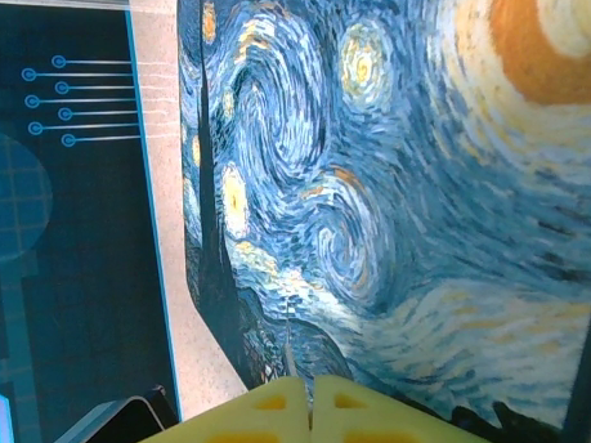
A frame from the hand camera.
> How far from the surface at (300, 139) is the surface at (431, 220)? Measure in cm.
4.1 centimeters
> Next: the surface at (493, 276) or the surface at (22, 428), which is closer to the camera?
the surface at (493, 276)
> Out of the surface at (300, 139) and the surface at (431, 220), which is closer in?
the surface at (431, 220)
> In this picture, how far from the camera is the surface at (229, 386)? Measure in cm.
44.5 centimeters
> Ranking the surface at (480, 126) and the surface at (276, 116) by distance from the camera, which comes out farther?
the surface at (276, 116)
> How far does the surface at (22, 428) sit from the surface at (493, 276)? Measure in cm.
74.4 centimeters
